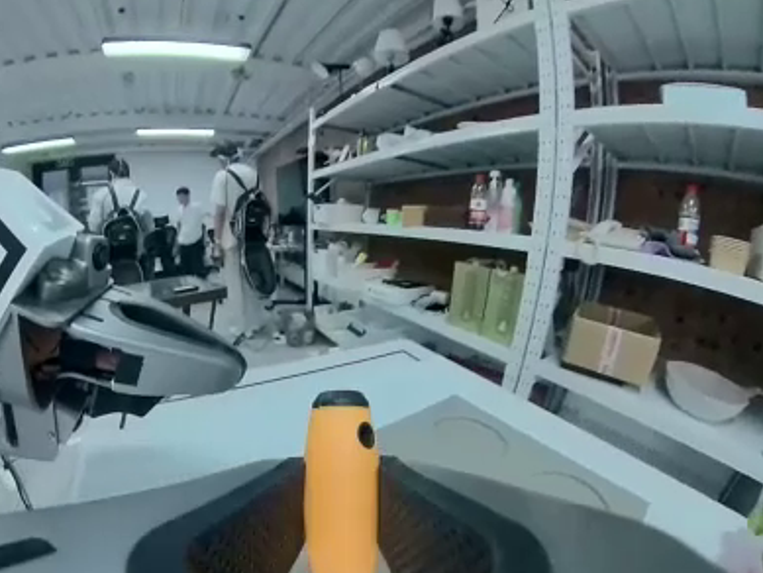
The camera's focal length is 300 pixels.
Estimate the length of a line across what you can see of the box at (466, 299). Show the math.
True size ~ 28.7 cm
Edges: (462, 327), (474, 261)
Apparent size = sqrt((474 - 462)**2 + (327 - 261)**2) = 67 px
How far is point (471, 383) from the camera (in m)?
0.472
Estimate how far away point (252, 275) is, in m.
2.373
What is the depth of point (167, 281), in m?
1.852
